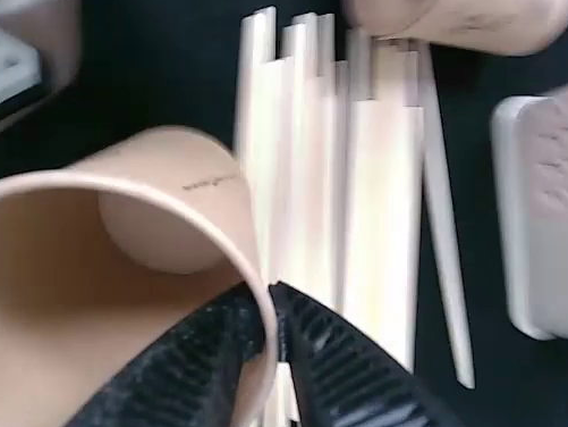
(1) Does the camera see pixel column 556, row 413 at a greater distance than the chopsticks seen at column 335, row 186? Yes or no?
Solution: yes
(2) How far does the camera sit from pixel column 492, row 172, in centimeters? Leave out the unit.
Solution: 29.5
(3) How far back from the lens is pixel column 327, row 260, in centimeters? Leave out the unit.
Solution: 25.9
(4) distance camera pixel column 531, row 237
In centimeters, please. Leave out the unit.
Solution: 28.7
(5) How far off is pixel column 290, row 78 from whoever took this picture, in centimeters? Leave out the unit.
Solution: 25.7
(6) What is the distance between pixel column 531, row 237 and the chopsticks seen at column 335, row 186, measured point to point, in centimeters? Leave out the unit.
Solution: 12.0
